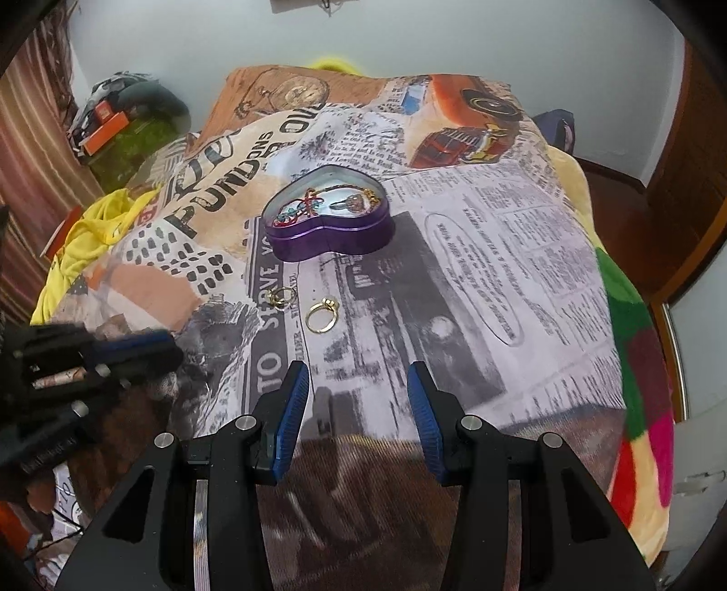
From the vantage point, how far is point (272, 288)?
0.659ft

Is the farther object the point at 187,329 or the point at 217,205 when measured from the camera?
the point at 217,205

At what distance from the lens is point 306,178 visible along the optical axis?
0.794ft

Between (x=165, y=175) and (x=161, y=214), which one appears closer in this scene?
(x=161, y=214)

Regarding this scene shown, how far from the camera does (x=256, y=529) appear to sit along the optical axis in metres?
0.043

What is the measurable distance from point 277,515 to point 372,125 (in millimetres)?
397

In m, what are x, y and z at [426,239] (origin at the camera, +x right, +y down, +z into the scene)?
(0.056, -0.047, 0.210)

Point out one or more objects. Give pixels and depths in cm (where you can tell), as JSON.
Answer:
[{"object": "purple heart-shaped tin", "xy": [327, 223], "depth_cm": 19.9}, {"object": "blanket", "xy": [477, 254], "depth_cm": 19.2}, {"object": "gold ring", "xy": [321, 313]}, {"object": "green bag", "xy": [132, 145]}]

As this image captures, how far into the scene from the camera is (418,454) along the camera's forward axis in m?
0.117

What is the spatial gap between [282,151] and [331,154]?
5.7 cm

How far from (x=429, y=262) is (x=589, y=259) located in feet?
0.511

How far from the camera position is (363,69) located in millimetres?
1010

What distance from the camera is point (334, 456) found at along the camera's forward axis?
11.8 centimetres

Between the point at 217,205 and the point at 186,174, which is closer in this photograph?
the point at 217,205

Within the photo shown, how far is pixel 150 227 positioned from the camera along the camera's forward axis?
21.1cm

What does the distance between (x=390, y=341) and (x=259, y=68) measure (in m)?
0.742

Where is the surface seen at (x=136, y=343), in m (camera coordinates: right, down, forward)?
(-0.113, 0.023, 0.112)

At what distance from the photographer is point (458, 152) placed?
29.9 cm
